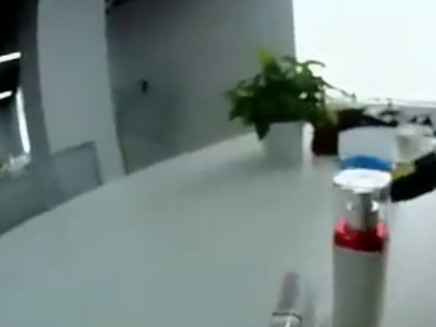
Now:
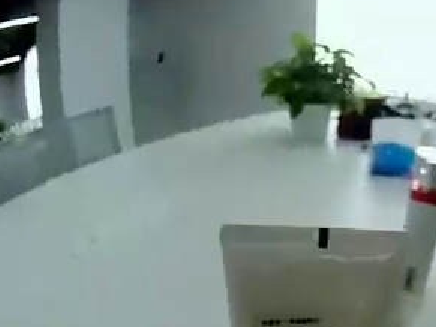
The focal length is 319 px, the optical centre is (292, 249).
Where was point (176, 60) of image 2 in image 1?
[159, 88]
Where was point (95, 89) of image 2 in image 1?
[79, 122]
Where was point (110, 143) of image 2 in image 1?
[92, 176]
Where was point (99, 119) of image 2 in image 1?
[81, 153]
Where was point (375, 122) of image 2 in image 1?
[342, 135]
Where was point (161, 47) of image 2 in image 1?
[143, 76]
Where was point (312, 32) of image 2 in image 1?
[290, 47]
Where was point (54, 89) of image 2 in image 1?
[39, 124]
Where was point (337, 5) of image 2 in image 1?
[314, 16]
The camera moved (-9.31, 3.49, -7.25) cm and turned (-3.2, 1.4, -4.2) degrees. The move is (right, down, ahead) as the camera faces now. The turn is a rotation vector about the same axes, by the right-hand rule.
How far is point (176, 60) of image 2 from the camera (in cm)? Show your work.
In image 1: (159, 88)
Lens distortion: too large to triangulate
Depth by eye ≈ 249.2 cm
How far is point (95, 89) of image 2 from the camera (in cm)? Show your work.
In image 1: (79, 122)
Lens distortion: too large to triangulate
Depth by eye ≈ 197.4 cm
